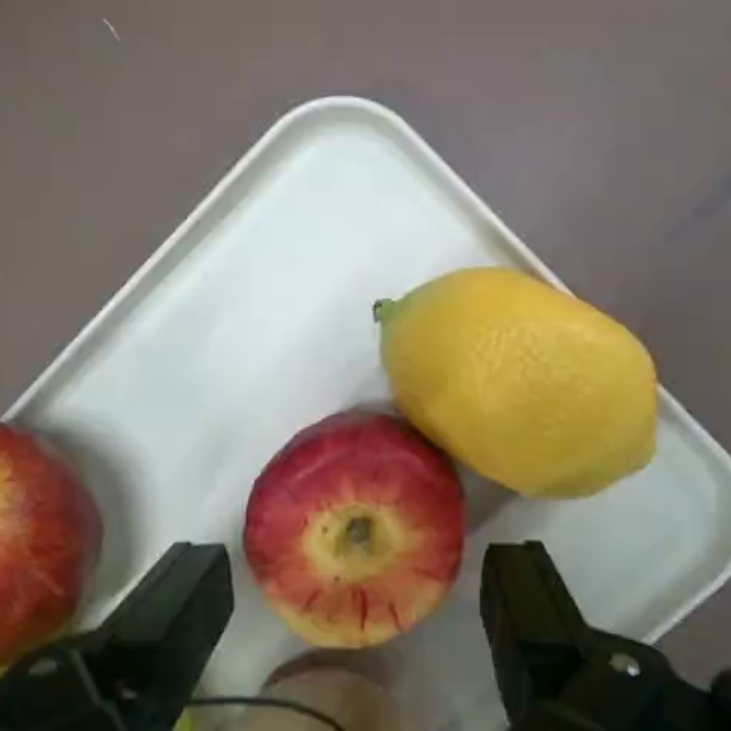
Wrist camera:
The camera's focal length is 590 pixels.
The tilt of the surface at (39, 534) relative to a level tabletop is 69 degrees.
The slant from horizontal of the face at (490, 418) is 20 degrees.
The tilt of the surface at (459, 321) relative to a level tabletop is 40 degrees.
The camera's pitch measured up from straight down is 8 degrees.
